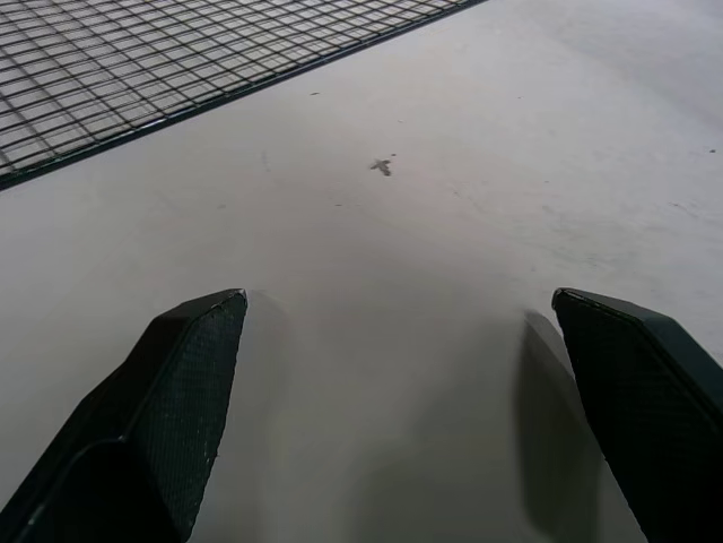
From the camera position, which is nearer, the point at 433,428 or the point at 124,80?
the point at 433,428

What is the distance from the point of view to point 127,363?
66 millimetres

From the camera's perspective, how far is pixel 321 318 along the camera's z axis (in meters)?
0.10

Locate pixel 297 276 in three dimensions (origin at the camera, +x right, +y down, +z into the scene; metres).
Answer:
(-0.016, 0.001, 0.111)

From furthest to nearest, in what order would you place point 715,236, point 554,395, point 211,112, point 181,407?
point 211,112
point 715,236
point 554,395
point 181,407

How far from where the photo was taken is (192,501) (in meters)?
0.07

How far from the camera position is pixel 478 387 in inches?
3.65

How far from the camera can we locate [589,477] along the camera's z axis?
8.2 centimetres

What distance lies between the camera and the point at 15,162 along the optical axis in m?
0.14

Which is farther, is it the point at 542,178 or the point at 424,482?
the point at 542,178

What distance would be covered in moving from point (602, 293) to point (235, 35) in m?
0.20

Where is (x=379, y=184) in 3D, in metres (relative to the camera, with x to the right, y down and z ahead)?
(0.005, -0.027, 0.136)

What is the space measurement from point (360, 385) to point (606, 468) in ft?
0.16

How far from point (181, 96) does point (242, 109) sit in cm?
2.6

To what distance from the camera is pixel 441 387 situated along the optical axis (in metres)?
0.09

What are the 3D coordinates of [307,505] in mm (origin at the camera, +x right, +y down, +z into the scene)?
(-9, 41, 78)

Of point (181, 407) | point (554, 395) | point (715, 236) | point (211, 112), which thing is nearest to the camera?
point (181, 407)

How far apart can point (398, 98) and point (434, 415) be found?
12.7cm

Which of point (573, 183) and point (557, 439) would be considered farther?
point (573, 183)

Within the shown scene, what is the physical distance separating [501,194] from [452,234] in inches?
0.99

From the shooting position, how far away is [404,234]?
0.402 feet

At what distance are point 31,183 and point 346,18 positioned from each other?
0.17 meters

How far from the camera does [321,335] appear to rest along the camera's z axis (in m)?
0.10
